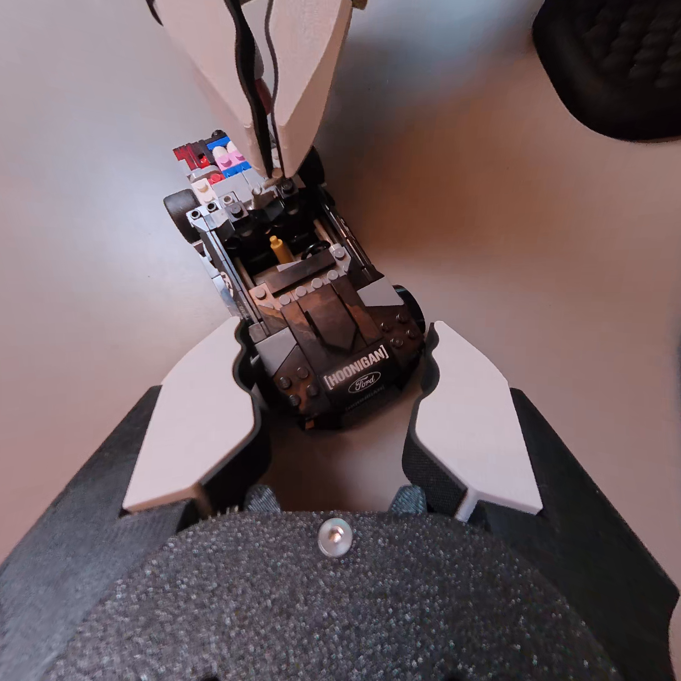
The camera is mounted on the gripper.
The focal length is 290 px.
Tell me how far into the scene the surface at (334, 40) sits, measured from the camera. (in centimeters)
From where the picture was taken, the surface at (334, 40) is about 9.5 centimeters away.
In this photo, does the surface at (528, 112) lie less than 8.7 centimeters from the point the shot was taken from? Reply YES or NO.
NO.
Could you estimate how far the surface at (520, 470) is from the camera (centimeters)?
The camera sees the surface at (520, 470) at a depth of 6.4 centimeters.
Based on this photo, what's the distance between the surface at (334, 40) and the surface at (528, 112) (centimeters)?
The actual distance between the surface at (334, 40) and the surface at (528, 112) is close to 16.3 centimeters.
